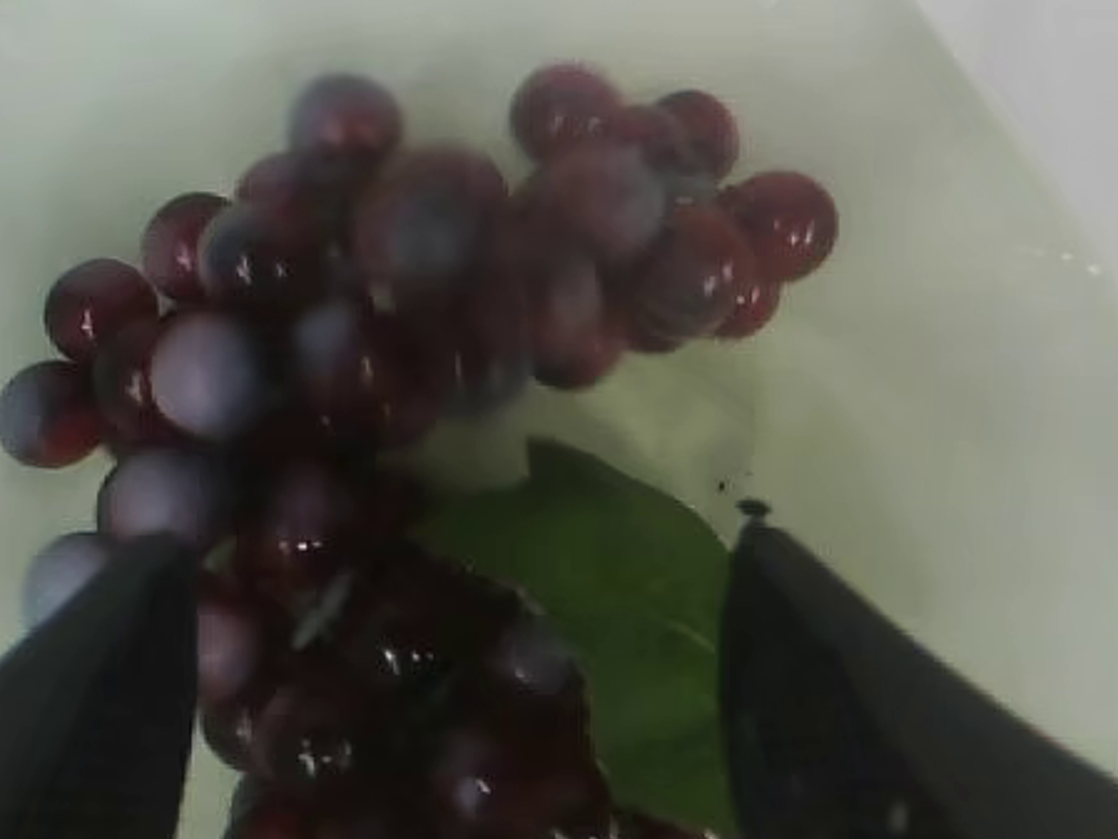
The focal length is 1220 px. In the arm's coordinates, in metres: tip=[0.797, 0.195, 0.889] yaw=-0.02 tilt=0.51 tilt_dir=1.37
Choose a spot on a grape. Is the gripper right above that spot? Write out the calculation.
Grape: at (46, 417)
Where the gripper would land: (434, 591)
Gap right in the image: about -0.056 m
Gap up in the image: about 0.022 m
Image right, in the arm's axes = (cos(yaw), sin(yaw)) = (cos(-0.02), sin(-0.02)) = (1.000, -0.020)
Image up, in the arm's axes = (-sin(yaw), cos(yaw)) = (0.020, 1.000)
Move = gap right * image right + gap up * image up = -0.056 * (1.000, -0.020) + 0.022 * (0.020, 1.000) = (-0.056, 0.023) m
Target = tip + move = (0.797, 0.195) + (-0.056, 0.023) = (0.741, 0.218) m
Length of the move = sqrt((-0.056)^2 + 0.023^2) = 0.061 m
Lined up (within 0.02 m)? 0.061 >= 0.02, so no
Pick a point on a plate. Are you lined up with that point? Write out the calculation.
Plate: at (930, 412)
Where the gripper would land: (434, 591)
Gap right in the image: about 0.101 m
Gap up in the image: about 0.026 m
Image right, in the arm's axes = (cos(yaw), sin(yaw)) = (cos(-0.02), sin(-0.02)) = (1.000, -0.020)
Image up, in the arm's axes = (-sin(yaw), cos(yaw)) = (0.020, 1.000)
Move = gap right * image right + gap up * image up = 0.101 * (1.000, -0.020) + 0.026 * (0.020, 1.000) = (0.102, 0.024) m
Target = tip + move = (0.797, 0.195) + (0.102, 0.024) = (0.899, 0.219) m
Length of the move = sqrt(0.102^2 + 0.024^2) = 0.105 m
Lined up (within 0.02 m)? 0.105 >= 0.02, so no
